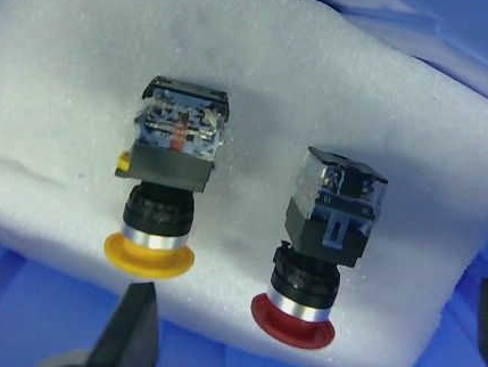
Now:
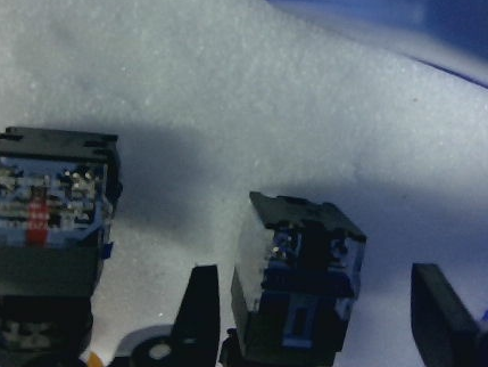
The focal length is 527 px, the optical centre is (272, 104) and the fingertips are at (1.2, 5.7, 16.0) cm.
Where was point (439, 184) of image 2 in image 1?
[444, 163]
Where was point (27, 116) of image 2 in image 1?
[170, 70]
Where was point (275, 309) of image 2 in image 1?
[321, 219]
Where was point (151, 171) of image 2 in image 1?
[243, 121]
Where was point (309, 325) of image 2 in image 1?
[342, 235]
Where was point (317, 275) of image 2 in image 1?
[352, 201]
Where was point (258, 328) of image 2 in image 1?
[308, 231]
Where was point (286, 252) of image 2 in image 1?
[333, 183]
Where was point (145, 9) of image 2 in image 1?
[258, 9]
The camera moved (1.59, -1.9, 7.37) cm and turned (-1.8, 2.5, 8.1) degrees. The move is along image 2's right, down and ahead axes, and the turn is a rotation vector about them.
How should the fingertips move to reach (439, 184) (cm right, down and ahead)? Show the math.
Same point in image 1: (444, 163)
Lens distortion: small
With the camera's turn undone = (444, 163) rotated by (1.8, -2.5, -8.1) degrees = (424, 123)
Parallax in y = 123 - 184 = -61 px
Pixels from centre = 123 - 104 = 19 px
Depth = (focal length × move down - pixels from centre × move ahead) / parallax = (527 × (-1.9) - 19 × 7.37) / (-61) = (-1001.3 - 140.03) / (-61) = -1141.33 / (-61) = 18.7 cm
Right of the camera = (x - centre x) × depth / focal length = (439 - 272) × 18.7 / 527 = 5.9 cm
Down from the camera = (y - centre y) × depth / focal length = (184 - 104) × 18.7 / 527 = 2.8 cm
Offset = (right, down, depth) - fingertips = (5.9, 2.8, 18.7) - (1.2, 5.7, 16.0) = (4.7, -2.9, 2.7) cm
Would the fingertips close on that exact spot? no
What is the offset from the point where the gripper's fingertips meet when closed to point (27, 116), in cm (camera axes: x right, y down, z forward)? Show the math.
Same point in image 1: (170, 70)
Lens distortion: small
With the camera's turn undone = (170, 70) rotated by (1.8, -2.5, -8.1) degrees = (141, 70)
Parallax in x = 141 - 27 = 114 px
Pixels from centre = 141 - 272 = -131 px
Depth = (focal length × move right - pixels from centre × move ahead) / parallax = (527 × 1.59 - (-131) × 7.37) / 114 = (837.93 - (-965.47)) / 114 = 1803.4 / 114 = 15.8 cm
Right of the camera = (x - centre x) × depth / focal length = (27 - 272) × 15.8 / 527 = -7.3 cm
Down from the camera = (y - centre y) × depth / focal length = (116 - 104) × 15.8 / 527 = 0.4 cm
Offset = (right, down, depth) - fingertips = (-7.3, 0.4, 15.8) - (1.2, 5.7, 16.0) = (-8.5, -5.3, -0.2) cm
Would the fingertips close on that exact spot? no
